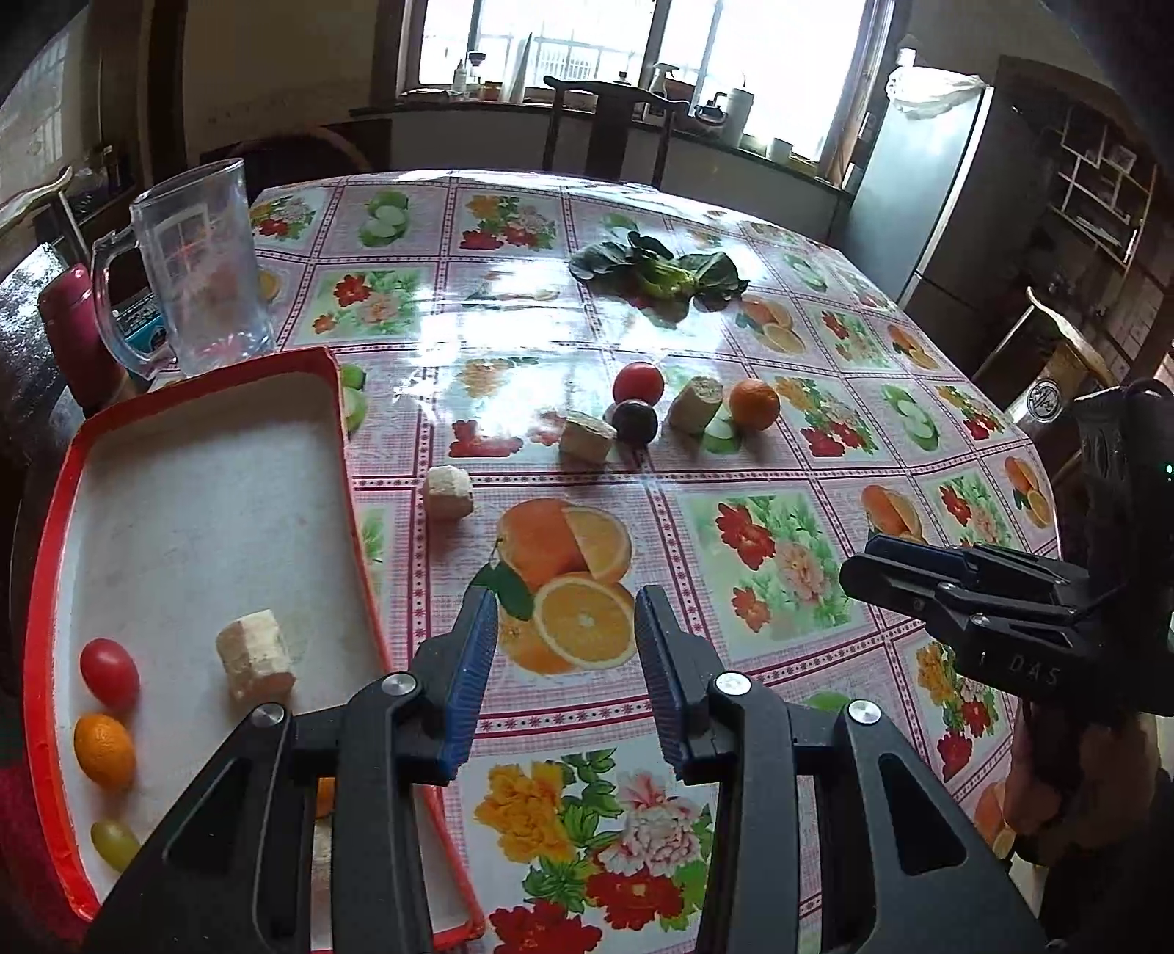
Operator: Which direction, right or left as seen in the image, should the pale chunk near (254, 655) be nudged to get it closer to the pale cylinder near (695, 402)?
Robot: right
Operator: Which way should the camera pan to push the red tray near (263, 514) out of the frame as quickly as possible: left or right?
Robot: right
Operator: If the pale chunk near (254, 655) were pushed straight toward the pale block near (587, 437), which way would it move from the camera's view, left or right?
Robot: right
Operator: To touch the pale chunk near (254, 655), would the camera have to travel farther than the dark plum near (634, 420) is from it?
Robot: no
